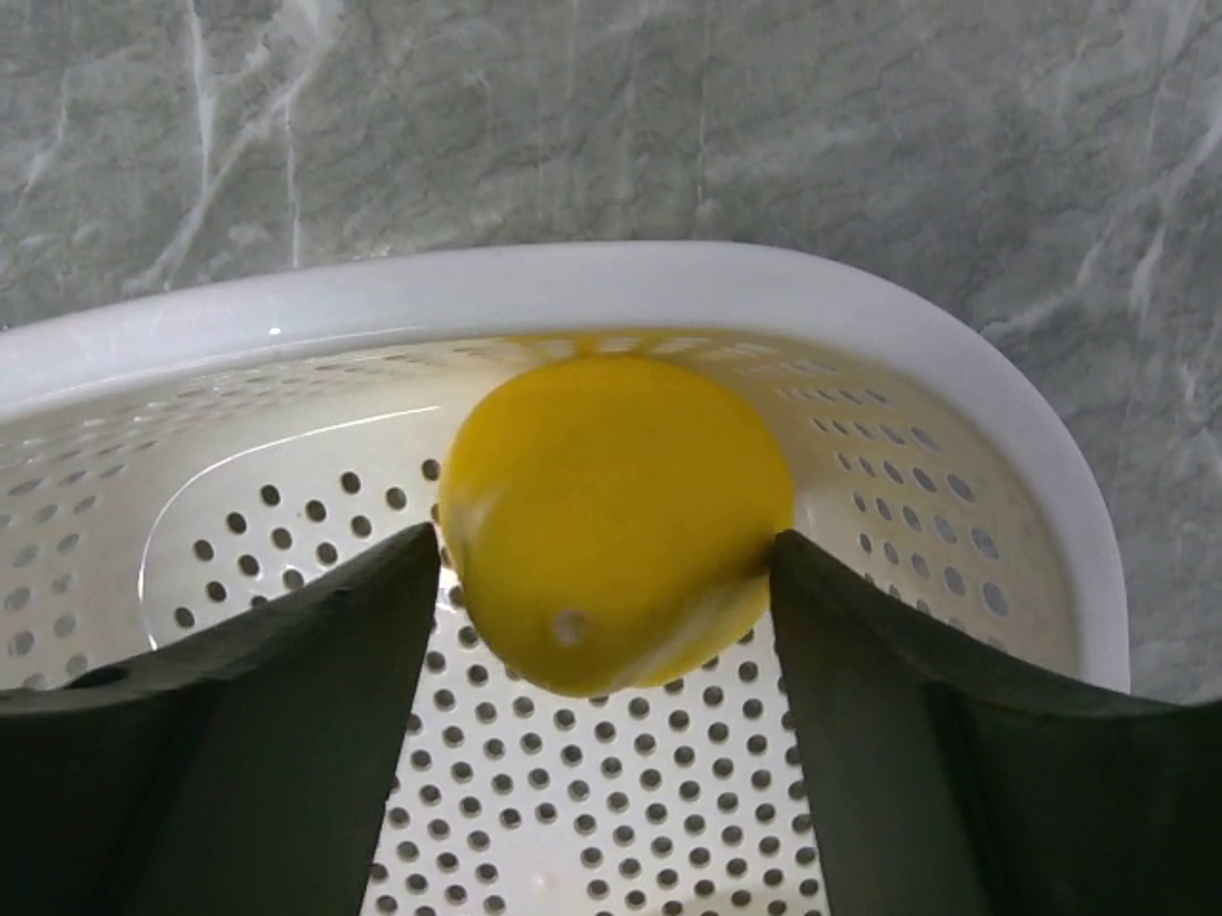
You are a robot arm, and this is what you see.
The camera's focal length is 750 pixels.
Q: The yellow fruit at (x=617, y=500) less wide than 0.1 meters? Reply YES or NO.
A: YES
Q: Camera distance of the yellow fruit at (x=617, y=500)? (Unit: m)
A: About 0.138 meters from the camera.
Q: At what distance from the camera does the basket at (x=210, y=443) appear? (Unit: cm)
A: 18.4 centimeters.
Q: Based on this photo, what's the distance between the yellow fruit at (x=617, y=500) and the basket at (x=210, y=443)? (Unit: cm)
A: Straight line: 11.2 centimeters.
